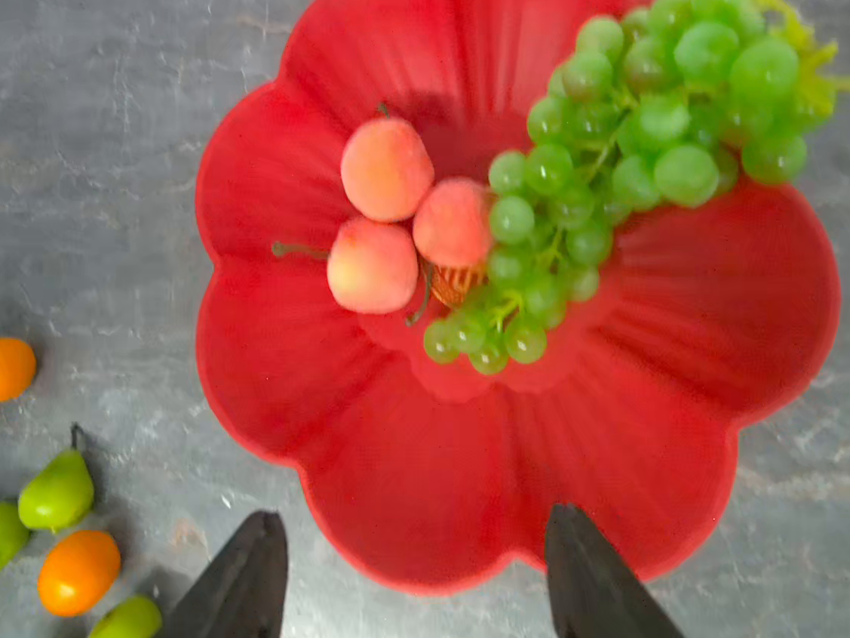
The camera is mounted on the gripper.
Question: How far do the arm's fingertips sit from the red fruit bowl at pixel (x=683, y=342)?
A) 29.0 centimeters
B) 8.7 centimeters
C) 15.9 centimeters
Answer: C

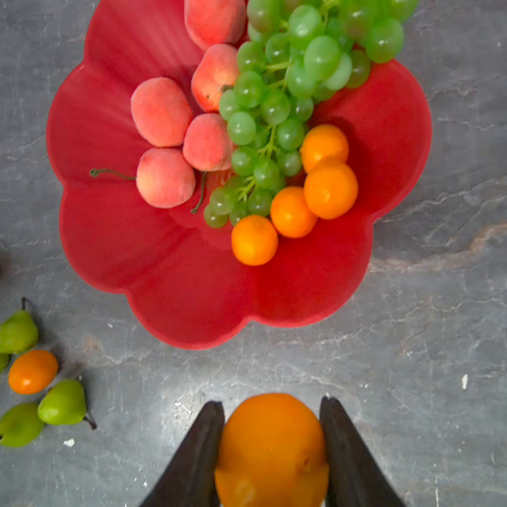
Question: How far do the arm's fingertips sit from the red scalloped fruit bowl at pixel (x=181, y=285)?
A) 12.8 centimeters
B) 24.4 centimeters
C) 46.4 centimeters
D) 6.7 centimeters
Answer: A

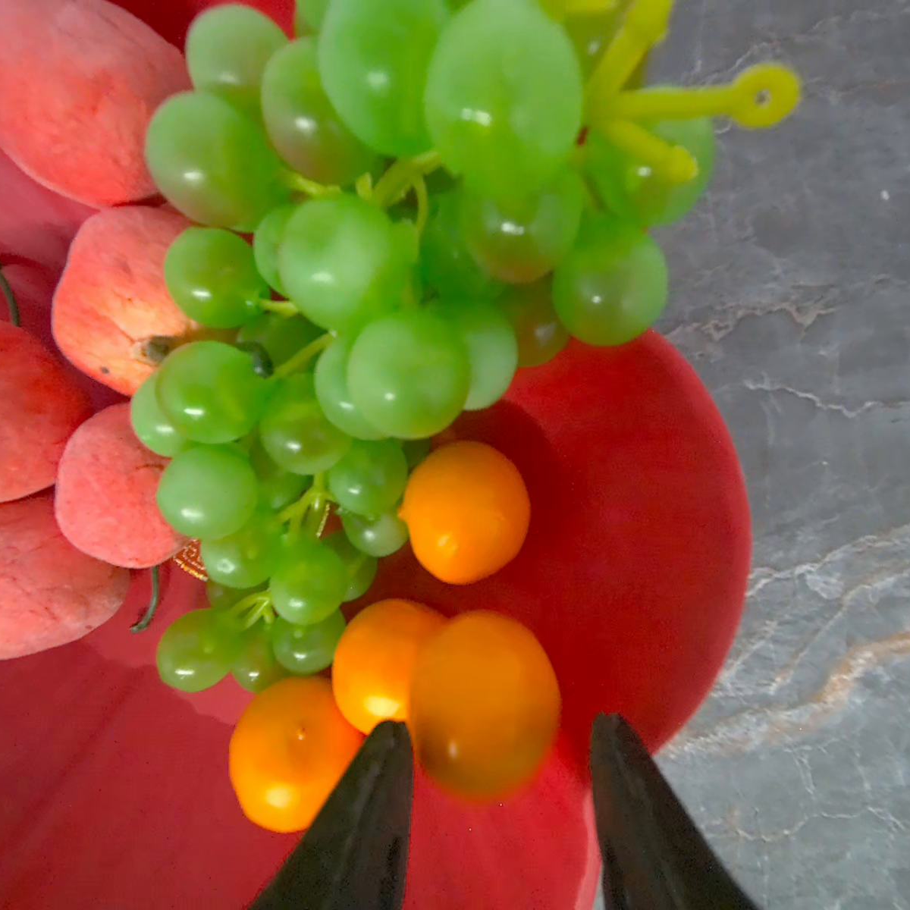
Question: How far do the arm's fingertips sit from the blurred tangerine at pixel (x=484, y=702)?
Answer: 0.9 centimeters

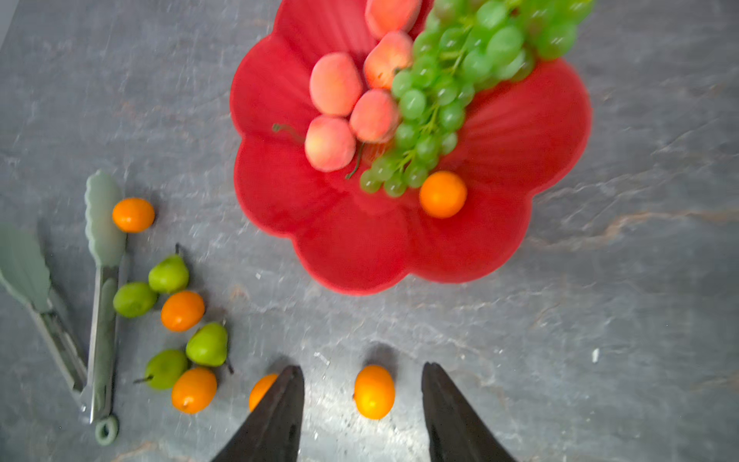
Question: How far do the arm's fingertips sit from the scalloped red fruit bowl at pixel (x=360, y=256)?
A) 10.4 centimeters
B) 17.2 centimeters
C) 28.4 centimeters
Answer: A

